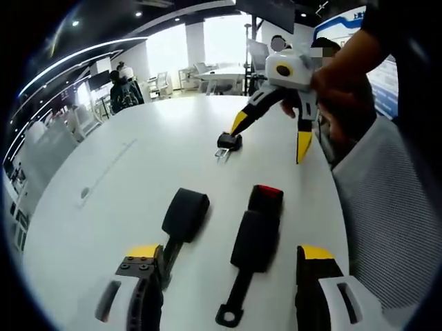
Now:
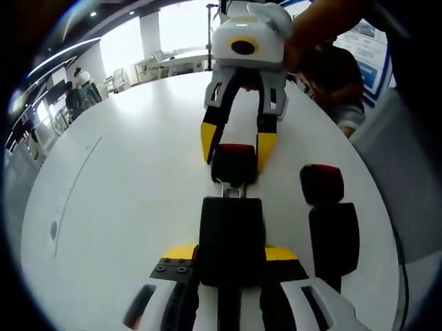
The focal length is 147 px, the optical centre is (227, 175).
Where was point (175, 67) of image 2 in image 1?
[214, 81]
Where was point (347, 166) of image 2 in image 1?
[313, 192]
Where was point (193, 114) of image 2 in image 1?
[203, 135]
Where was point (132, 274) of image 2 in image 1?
[130, 222]
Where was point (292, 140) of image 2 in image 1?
[266, 164]
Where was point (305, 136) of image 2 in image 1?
[281, 162]
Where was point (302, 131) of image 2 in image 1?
[281, 158]
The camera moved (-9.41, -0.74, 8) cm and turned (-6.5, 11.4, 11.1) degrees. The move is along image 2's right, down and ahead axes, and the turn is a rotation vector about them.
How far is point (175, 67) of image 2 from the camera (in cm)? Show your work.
In image 1: (214, 81)
Lens distortion: too large to triangulate
Depth ≈ 152.5 cm
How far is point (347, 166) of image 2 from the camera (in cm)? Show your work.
In image 1: (313, 192)
Lens distortion: too large to triangulate
Depth ≈ 18.7 cm
